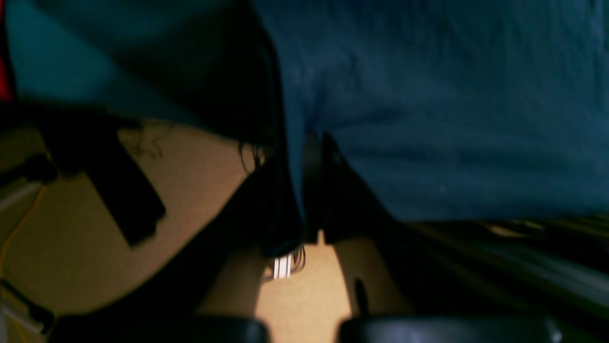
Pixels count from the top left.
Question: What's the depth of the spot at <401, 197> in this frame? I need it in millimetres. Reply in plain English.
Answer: The estimated depth of the spot at <401, 197> from the camera is 170 mm.

